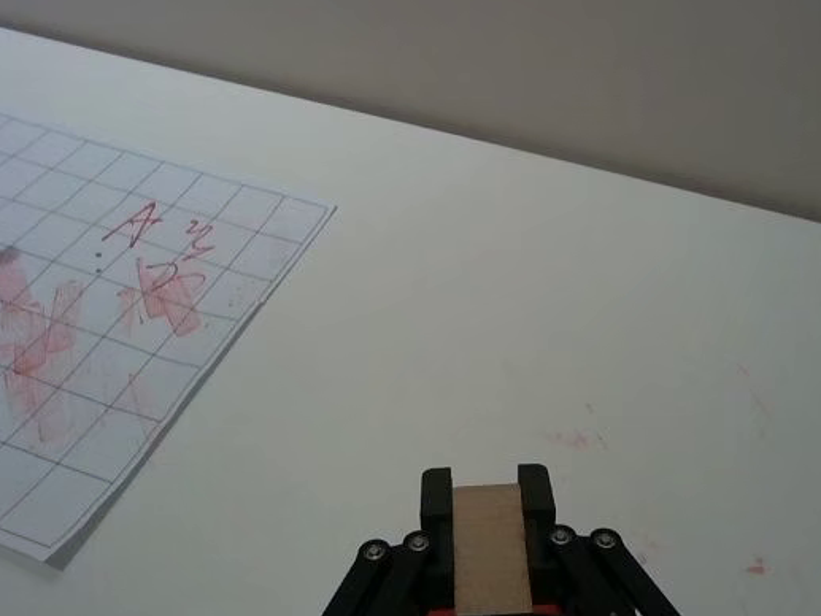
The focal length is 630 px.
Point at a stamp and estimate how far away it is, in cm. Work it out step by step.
Position in the image: (489, 548)
Edges: (454, 551), (526, 547)
Apparent size = √((526 − 454)² + (551 − 547)²) = 72 px
True size ≈ 1.7 cm
Distance = focal length × true size / apparent size = 630 × 1.7 / 72 = 14.9 cm
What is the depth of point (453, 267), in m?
0.314
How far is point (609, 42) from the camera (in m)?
0.326
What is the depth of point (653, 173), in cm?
38.0
